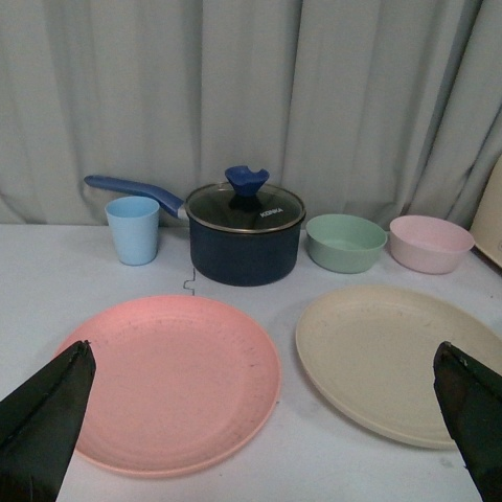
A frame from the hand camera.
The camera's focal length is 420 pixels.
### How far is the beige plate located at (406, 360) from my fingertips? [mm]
409

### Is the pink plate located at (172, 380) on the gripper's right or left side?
left

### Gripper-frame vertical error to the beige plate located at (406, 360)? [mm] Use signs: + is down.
252

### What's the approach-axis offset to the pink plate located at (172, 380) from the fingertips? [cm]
22.9

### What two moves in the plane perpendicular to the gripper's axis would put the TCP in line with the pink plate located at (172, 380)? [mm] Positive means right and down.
-54, 252

